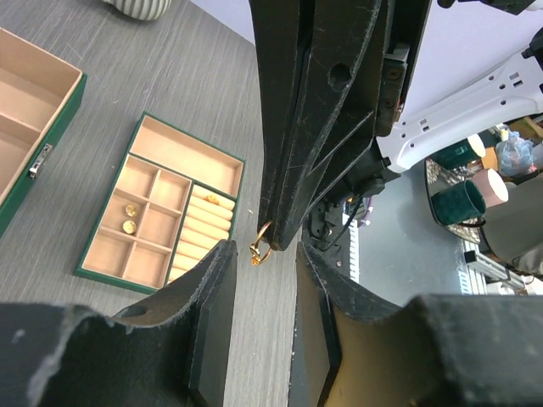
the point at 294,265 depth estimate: 505 millimeters
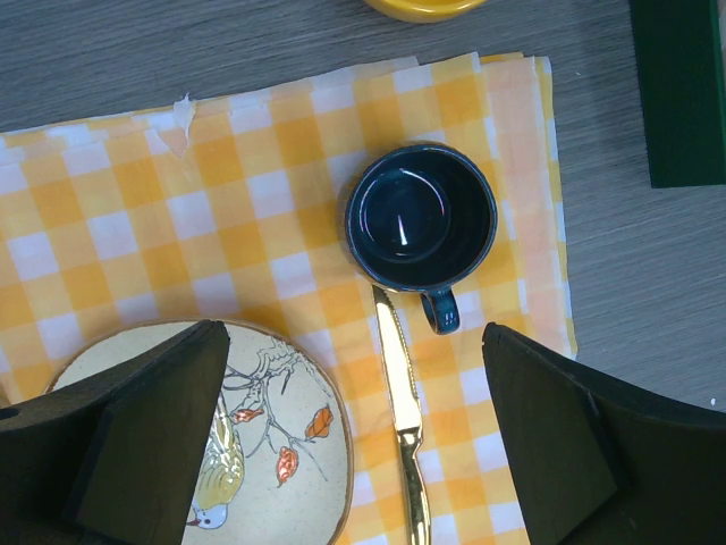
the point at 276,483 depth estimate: 295 millimeters
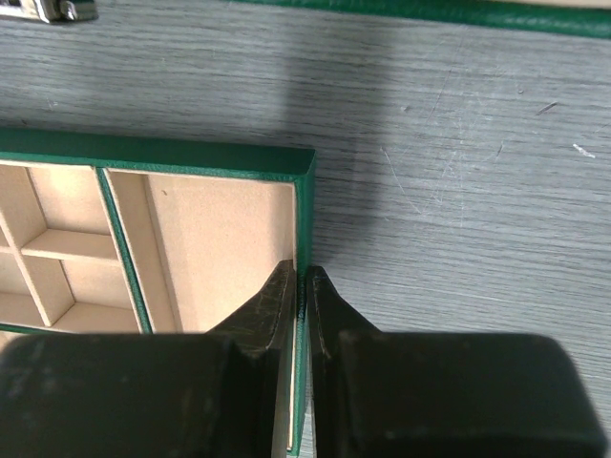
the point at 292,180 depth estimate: 114 millimeters
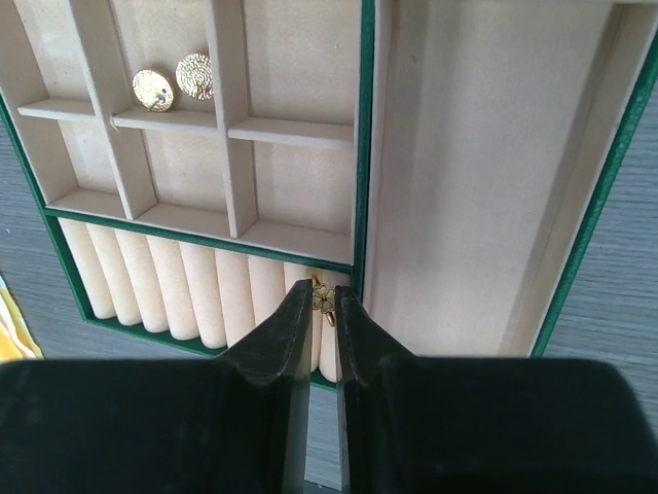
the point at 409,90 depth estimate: 124 millimeters
